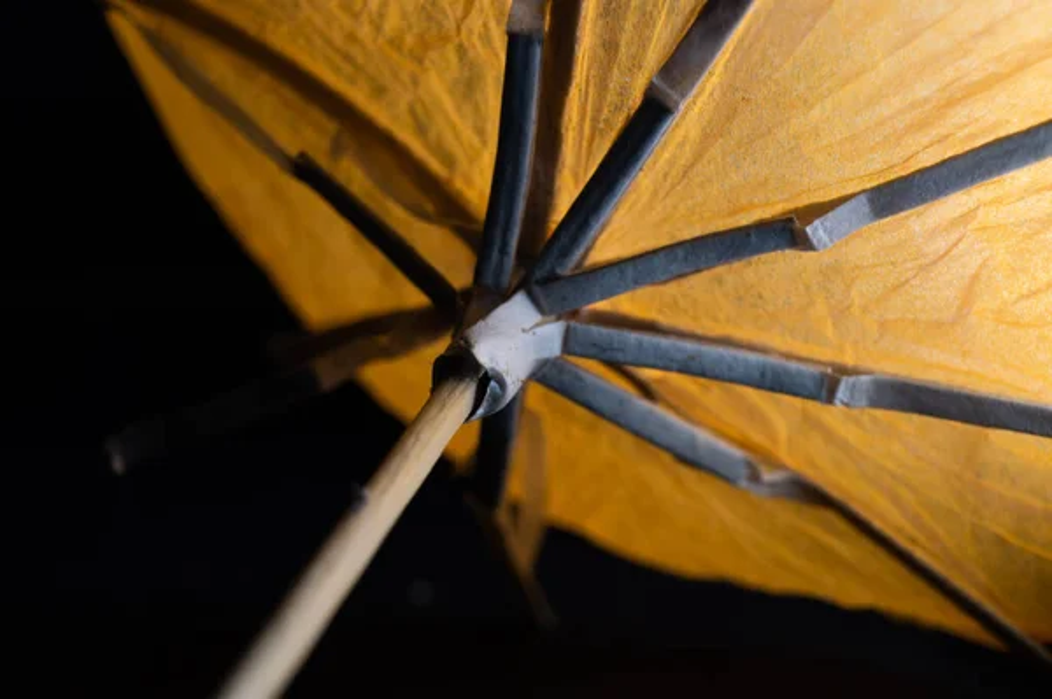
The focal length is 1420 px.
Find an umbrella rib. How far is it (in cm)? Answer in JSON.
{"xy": [770, 486], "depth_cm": 6.9}
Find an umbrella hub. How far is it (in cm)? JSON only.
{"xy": [505, 349], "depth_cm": 6.1}
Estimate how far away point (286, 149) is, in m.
0.07
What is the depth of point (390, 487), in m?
0.05
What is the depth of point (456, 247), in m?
0.07
